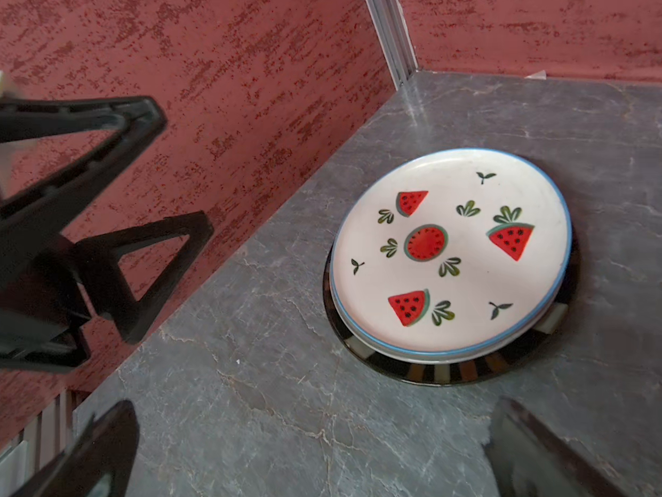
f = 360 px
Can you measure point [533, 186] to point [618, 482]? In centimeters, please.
20 cm or so.
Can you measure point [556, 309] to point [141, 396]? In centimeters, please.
44 cm or so.
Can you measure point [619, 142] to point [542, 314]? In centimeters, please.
21 cm or so.
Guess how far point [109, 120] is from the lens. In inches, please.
About 5 in from the camera.
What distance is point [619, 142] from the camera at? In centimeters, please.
Depth: 36 cm.
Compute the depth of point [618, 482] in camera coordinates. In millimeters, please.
That's 230 mm.
